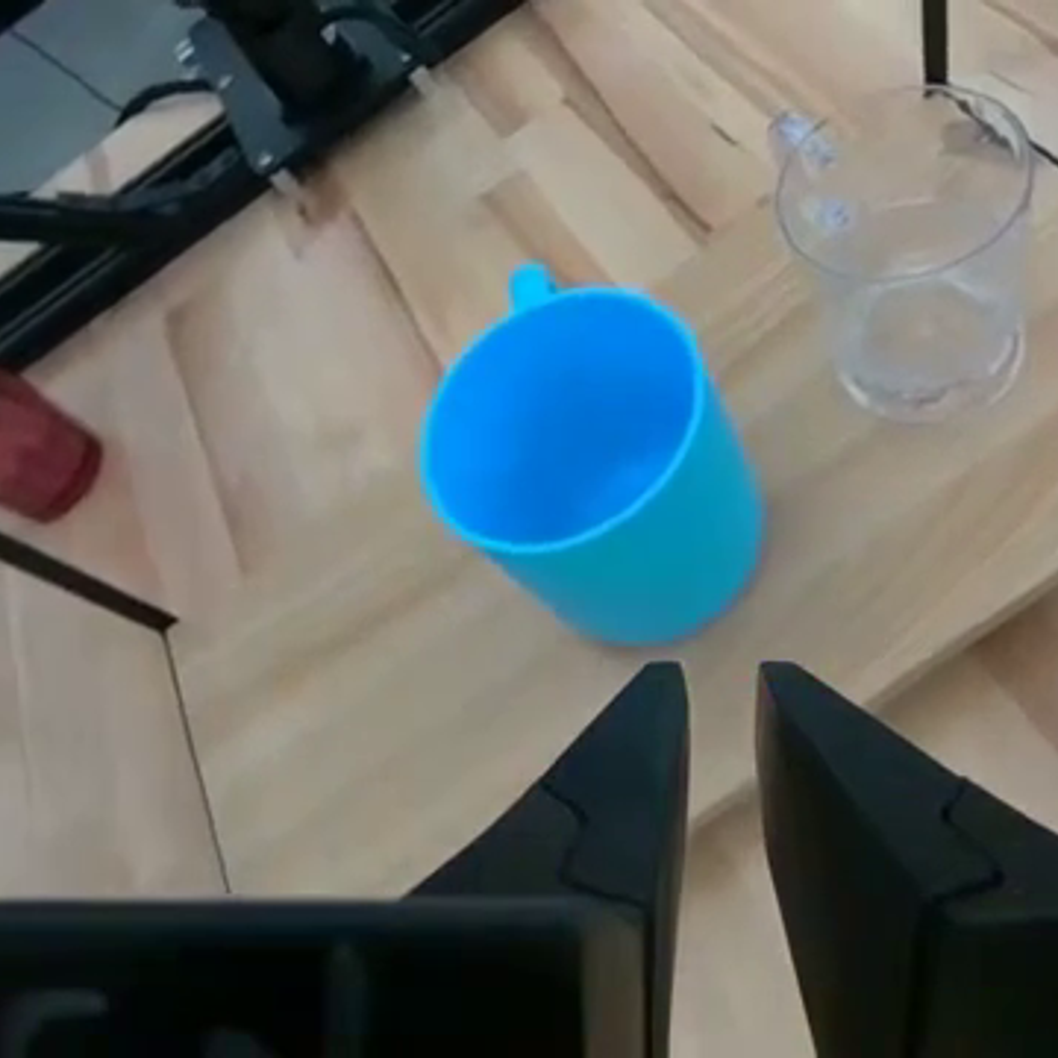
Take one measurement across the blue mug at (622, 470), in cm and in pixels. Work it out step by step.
Physical span: about 11.4 cm
Edge pixels: (459, 360), (756, 561)
Apparent span = sqrt((756 - 459)^2 + (561 - 360)^2) = 359 px
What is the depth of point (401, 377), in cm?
49.6
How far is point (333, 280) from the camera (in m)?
0.549
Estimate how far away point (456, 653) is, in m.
0.356
